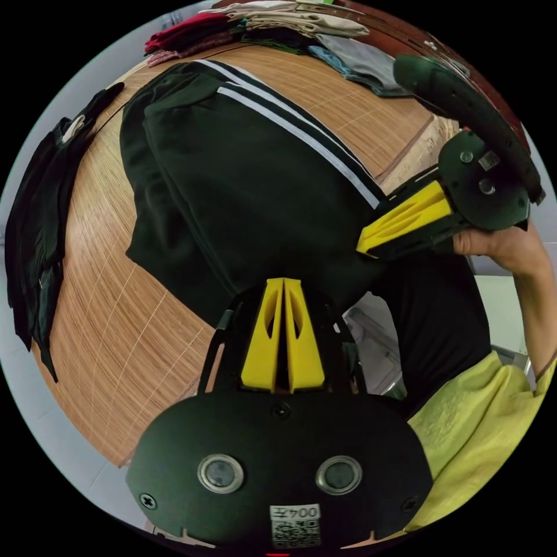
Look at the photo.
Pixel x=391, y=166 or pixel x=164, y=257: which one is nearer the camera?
Pixel x=164, y=257
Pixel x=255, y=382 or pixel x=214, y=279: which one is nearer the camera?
Pixel x=255, y=382
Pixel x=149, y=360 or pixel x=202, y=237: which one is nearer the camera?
Pixel x=202, y=237
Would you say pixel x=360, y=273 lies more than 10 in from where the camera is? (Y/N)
N
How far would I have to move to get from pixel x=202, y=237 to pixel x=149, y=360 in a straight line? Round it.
Around 9 in
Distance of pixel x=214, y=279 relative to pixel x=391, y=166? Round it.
Around 15 in
